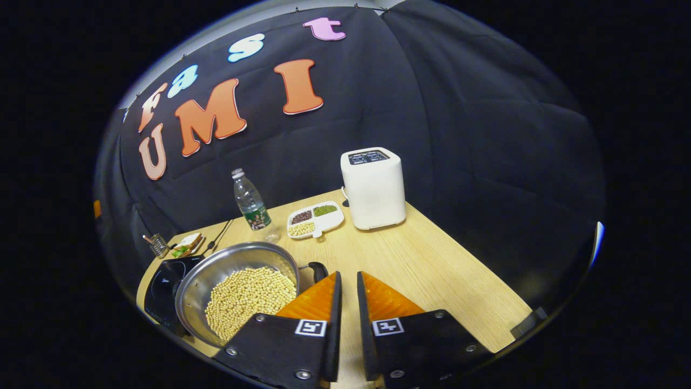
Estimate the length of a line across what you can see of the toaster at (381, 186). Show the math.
True size ≈ 11.3 cm
Endpoints: (345, 193), (403, 182)
Size in the image = √((403 - 345)² + (193 - 182)²) = 59 px
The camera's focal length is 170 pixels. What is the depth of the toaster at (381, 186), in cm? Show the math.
Distance = focal length × true size / size in the image = 170 × 11.3 / 59 = 32.6 cm
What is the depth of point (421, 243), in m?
0.288
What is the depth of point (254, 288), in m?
0.234
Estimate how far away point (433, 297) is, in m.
0.179
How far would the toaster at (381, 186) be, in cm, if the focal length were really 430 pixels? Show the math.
Distance = focal length × true size / size in the image = 430 × 11.3 / 59 = 82.4 cm
